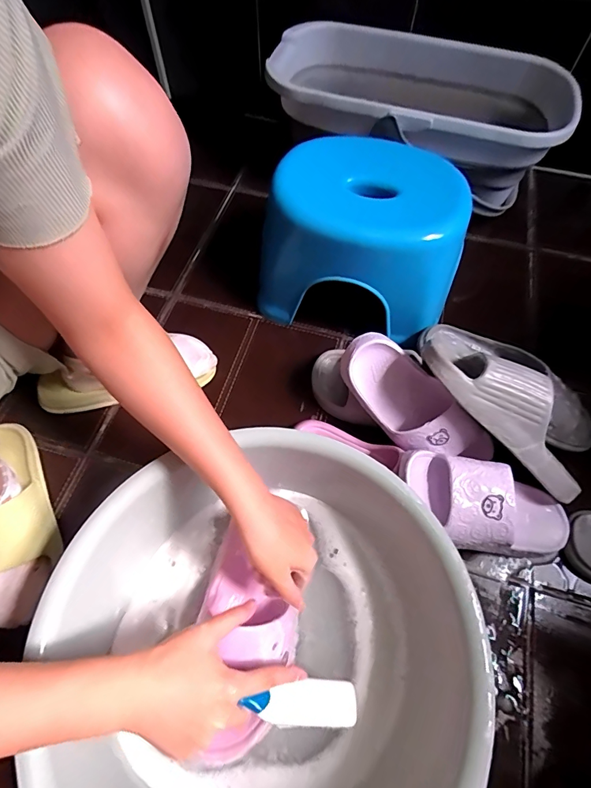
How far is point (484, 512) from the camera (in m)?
0.436
